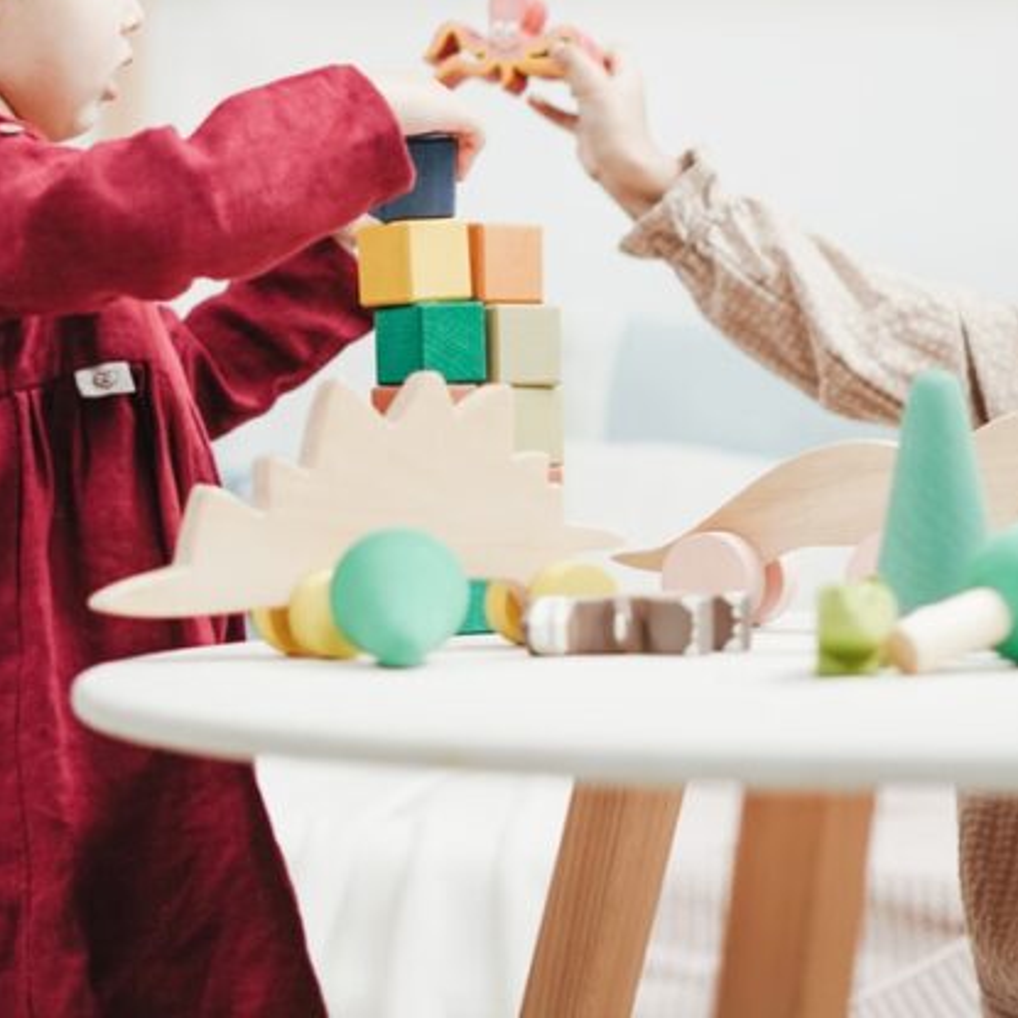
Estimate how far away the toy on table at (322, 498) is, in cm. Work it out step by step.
Opposite edges: (101, 614), (510, 389)
Real span ≈ 15.6 cm
Span in the image = sqrt((510 - 101)^2 + (614 - 389)^2) = 467 px
Focal length ≈ 2390 px
Depth = focal length * real span / span in the image = 2390 * 15.6 / 467 = 79.8 cm
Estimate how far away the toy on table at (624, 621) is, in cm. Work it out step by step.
Opposite edges: (523, 627), (751, 624)
Real span ≈ 7.4 cm
Span in the image = sqrt((751 - 523)^2 + (627 - 624)^2) = 228 px
Depth = focal length * real span / span in the image = 2390 * 7.4 / 228 = 77.6 cm
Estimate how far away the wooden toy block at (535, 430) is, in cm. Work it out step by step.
Opposite edges: (549, 386), (554, 463)
Real span ≈ 3.1 cm
Span in the image = sqrt((554 - 549)^2 + (463 - 386)^2) = 77 px
Depth = focal length * real span / span in the image = 2390 * 3.1 / 77 = 96.2 cm
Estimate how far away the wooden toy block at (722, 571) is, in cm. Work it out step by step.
Opposite edges: (664, 551), (787, 597)
Real span ≈ 4.8 cm
Span in the image = sqrt((787 - 664)^2 + (597 - 551)^2) = 131 px
Depth = focal length * real span / span in the image = 2390 * 4.8 / 131 = 87.6 cm
